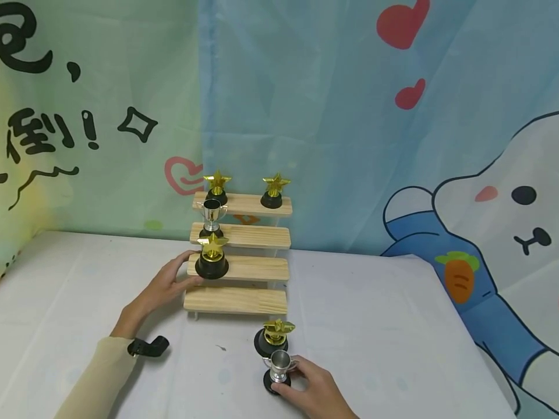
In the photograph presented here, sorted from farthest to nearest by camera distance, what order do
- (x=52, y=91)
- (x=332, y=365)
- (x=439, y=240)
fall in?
(x=439, y=240) > (x=332, y=365) > (x=52, y=91)

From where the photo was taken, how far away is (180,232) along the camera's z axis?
0.705 metres

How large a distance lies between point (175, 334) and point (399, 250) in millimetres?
625

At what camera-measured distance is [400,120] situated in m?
0.534

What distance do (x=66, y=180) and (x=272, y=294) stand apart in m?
0.513

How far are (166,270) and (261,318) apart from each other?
0.226 meters

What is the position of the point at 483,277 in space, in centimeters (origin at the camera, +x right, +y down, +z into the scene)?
(44.4, 16.7, 71.6)

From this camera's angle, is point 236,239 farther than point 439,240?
No

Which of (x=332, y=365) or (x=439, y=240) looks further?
(x=439, y=240)

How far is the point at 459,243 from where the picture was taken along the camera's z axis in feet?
2.432

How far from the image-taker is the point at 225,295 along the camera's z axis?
1.860 ft

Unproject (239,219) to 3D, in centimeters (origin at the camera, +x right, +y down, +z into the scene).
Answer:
(-9.7, 2.7, 68.6)

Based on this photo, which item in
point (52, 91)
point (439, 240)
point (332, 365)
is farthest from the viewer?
point (439, 240)

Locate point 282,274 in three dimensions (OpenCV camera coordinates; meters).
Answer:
(0.005, 0.143, 0.578)

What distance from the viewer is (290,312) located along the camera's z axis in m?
0.627

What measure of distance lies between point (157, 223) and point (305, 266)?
384 millimetres

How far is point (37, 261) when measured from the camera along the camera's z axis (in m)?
0.590

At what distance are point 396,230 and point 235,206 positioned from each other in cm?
43.7

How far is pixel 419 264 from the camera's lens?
79.3cm

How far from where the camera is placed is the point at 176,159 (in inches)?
21.94

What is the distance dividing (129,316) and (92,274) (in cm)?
20.5

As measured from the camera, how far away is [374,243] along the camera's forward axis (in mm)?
804

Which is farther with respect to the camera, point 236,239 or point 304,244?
point 304,244
